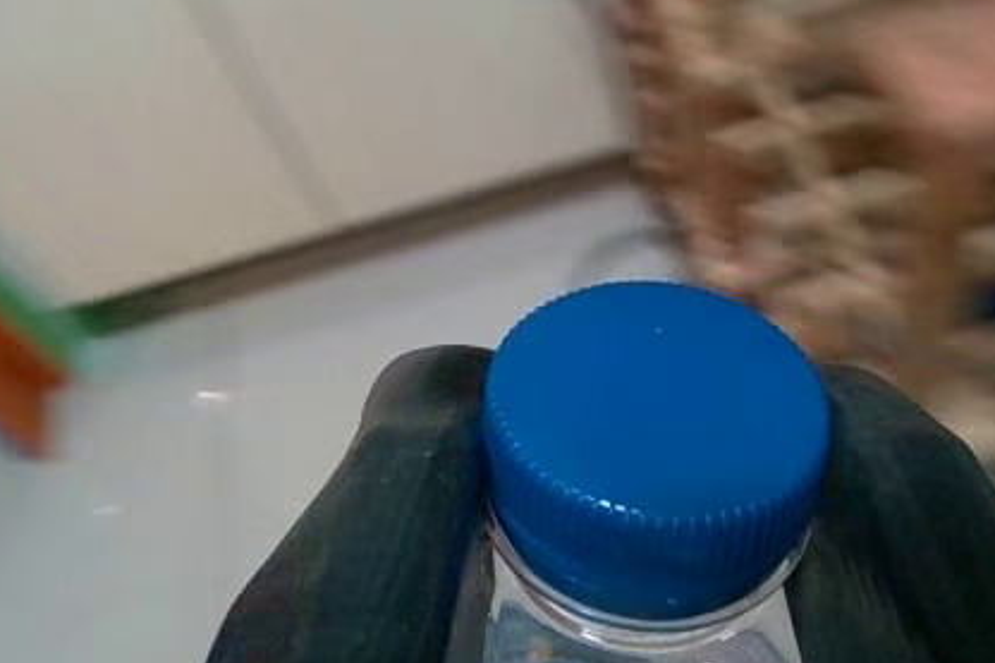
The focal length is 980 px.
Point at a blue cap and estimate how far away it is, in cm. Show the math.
Location: (656, 424)
Edges: (489, 451), (826, 451)
Apparent size = 826 - 489 = 337 px
True size ≈ 2.6 cm
Depth = focal length * true size / apparent size = 980 * 2.6 / 337 = 7.6 cm
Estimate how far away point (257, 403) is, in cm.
89.4
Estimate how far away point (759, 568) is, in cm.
7.5
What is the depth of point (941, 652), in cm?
6.2
